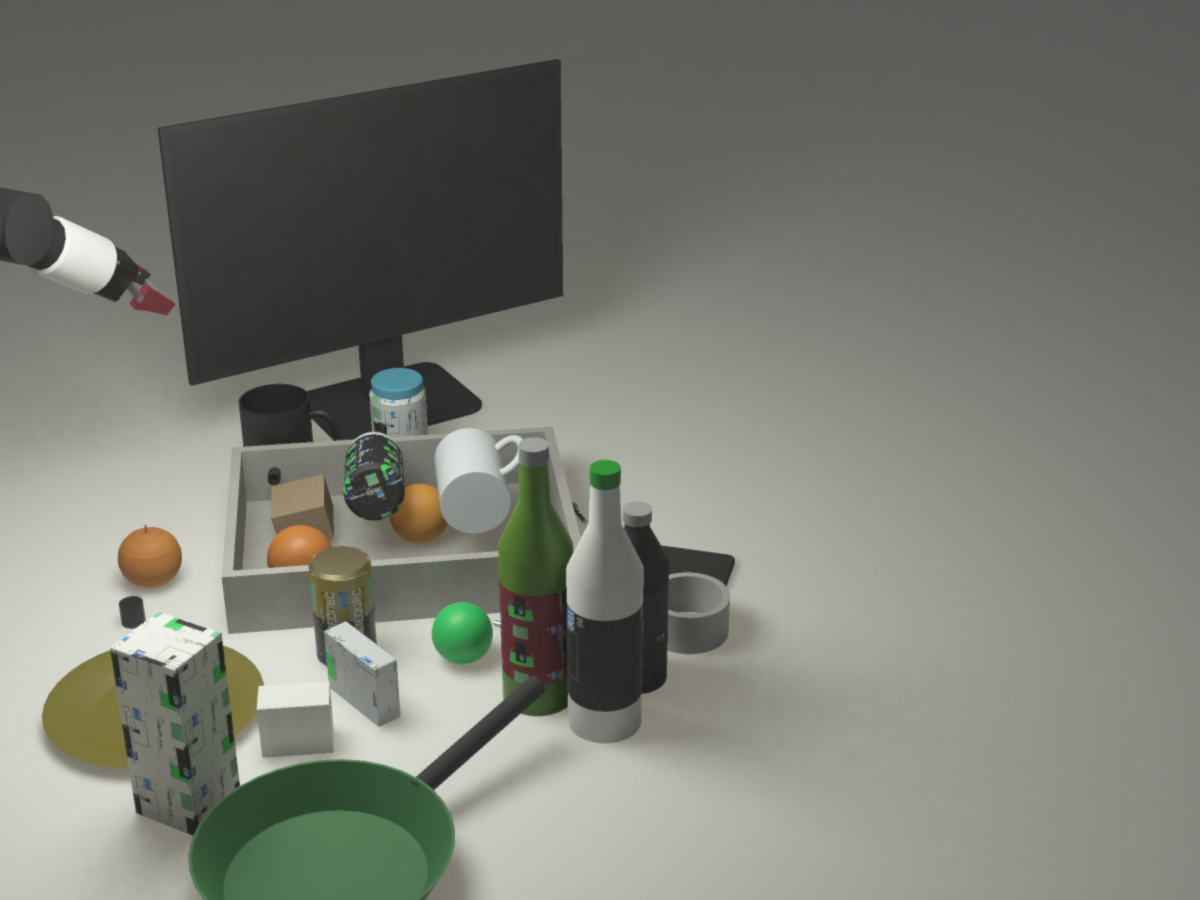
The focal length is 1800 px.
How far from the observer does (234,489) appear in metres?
2.14

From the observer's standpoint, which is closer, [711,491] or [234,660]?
[234,660]

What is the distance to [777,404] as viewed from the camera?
2495mm

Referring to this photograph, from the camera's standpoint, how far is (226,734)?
5.606 ft

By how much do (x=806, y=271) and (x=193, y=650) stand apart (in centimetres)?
152.8

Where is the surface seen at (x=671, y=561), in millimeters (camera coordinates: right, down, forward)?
(84, 132, 2121)

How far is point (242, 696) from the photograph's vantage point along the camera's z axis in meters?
1.88

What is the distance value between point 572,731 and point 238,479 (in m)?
0.57

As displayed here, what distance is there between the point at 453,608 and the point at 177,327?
3.249 ft

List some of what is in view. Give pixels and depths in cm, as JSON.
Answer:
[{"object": "ball", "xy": [462, 633], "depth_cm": 191.2}]

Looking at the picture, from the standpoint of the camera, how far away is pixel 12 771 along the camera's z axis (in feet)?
5.88

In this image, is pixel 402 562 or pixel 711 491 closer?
pixel 402 562

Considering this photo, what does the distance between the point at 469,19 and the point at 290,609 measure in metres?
2.54

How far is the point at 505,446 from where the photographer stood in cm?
216.7

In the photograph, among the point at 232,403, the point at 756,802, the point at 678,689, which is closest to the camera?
the point at 756,802

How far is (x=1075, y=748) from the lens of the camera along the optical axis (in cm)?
182.4

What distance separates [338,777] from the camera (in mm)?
1734

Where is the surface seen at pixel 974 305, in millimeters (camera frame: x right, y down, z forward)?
(581, -224, 2791)
